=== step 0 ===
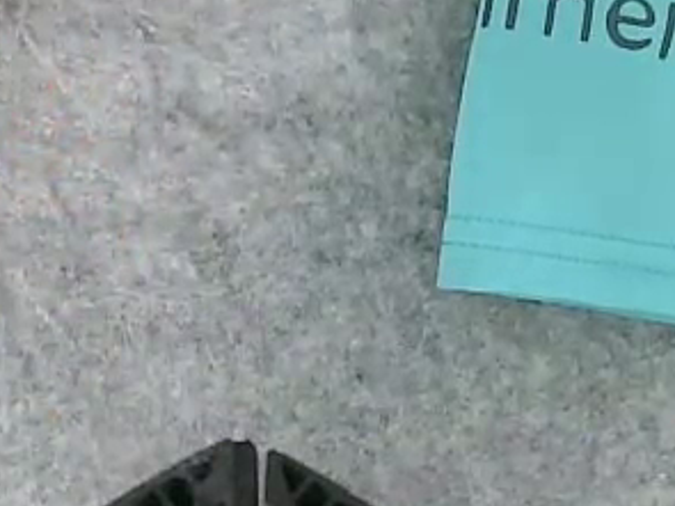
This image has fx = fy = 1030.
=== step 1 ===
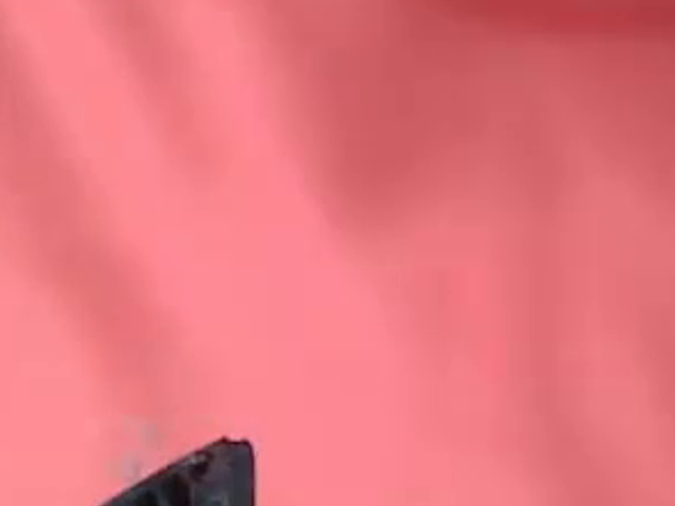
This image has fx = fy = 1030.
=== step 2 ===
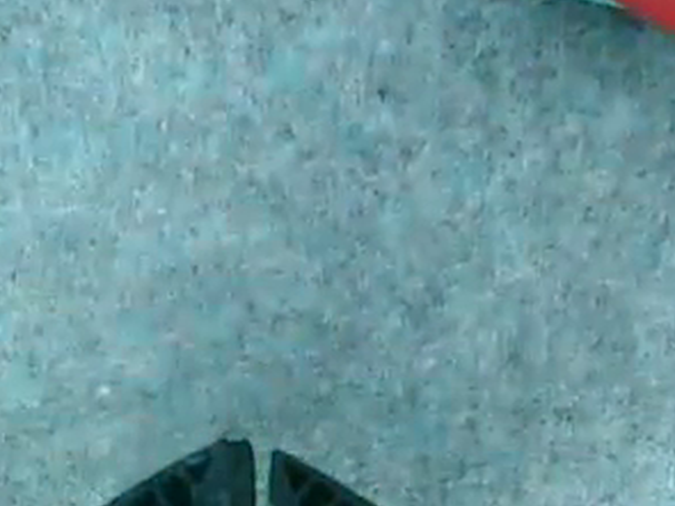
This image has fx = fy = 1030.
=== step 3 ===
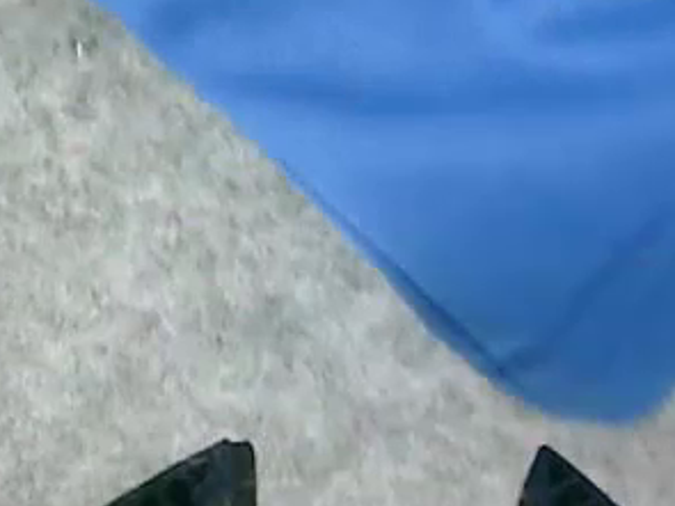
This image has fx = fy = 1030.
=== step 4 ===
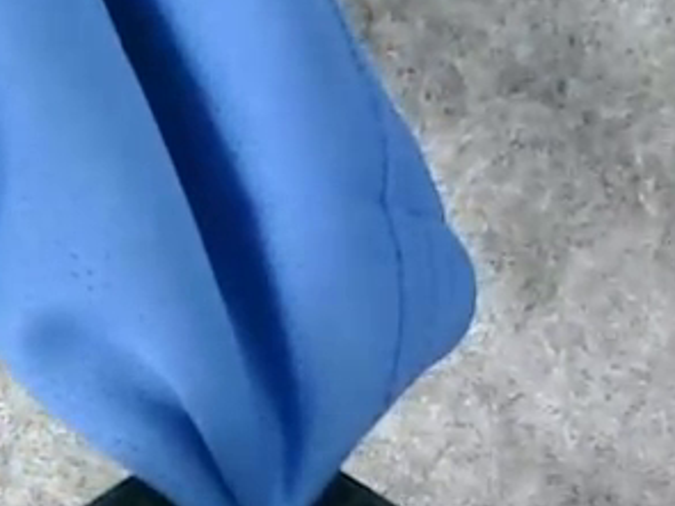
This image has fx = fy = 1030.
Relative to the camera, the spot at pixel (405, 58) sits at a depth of 18.9 centimeters.
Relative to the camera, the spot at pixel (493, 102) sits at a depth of 19.3 centimeters.
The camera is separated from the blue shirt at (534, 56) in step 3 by 15.4 centimeters.
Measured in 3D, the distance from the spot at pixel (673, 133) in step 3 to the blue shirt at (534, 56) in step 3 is 2.5 centimeters.
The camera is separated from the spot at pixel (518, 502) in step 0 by 27.2 centimeters.
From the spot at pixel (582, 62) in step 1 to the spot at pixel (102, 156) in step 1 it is 8.3 centimeters.
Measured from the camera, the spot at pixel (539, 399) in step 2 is 22.7 centimeters away.
